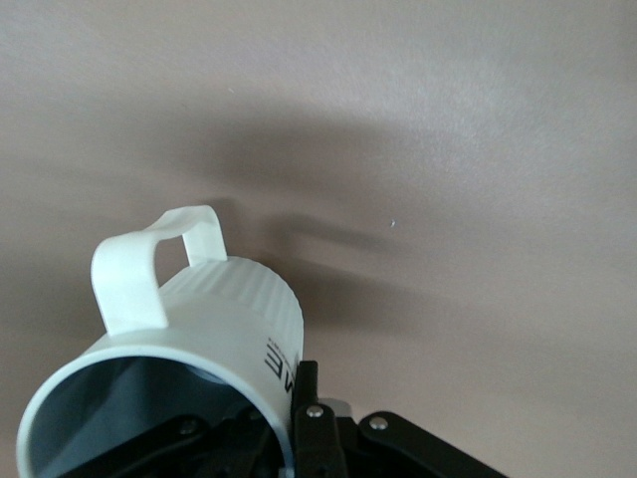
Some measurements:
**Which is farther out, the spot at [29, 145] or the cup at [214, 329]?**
the spot at [29, 145]

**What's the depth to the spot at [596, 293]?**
20.3 centimetres

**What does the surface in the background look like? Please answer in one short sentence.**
The background is a plain, smooth, beige-grey surface with soft shadows on it.

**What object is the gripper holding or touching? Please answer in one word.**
Cup

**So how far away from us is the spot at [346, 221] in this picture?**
20.6 centimetres

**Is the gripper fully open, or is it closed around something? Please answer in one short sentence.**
The gripper is closed around the wall of a white cup.

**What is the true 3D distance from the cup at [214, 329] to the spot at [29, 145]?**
17.4 centimetres

